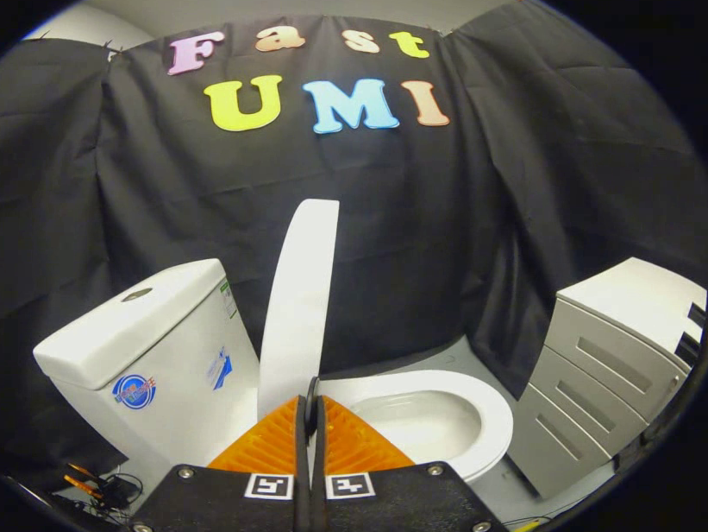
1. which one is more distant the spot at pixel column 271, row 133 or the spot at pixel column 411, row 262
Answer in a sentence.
The more distant is the spot at pixel column 411, row 262.
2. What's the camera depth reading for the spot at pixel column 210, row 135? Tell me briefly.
Around 84cm.
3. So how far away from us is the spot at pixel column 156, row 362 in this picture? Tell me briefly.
24cm.
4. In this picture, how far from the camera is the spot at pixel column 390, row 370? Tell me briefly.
122cm or so.
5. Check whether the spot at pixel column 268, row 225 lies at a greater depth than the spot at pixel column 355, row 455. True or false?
True
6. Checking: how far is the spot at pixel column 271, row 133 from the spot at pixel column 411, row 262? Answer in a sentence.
It comes to 81cm.
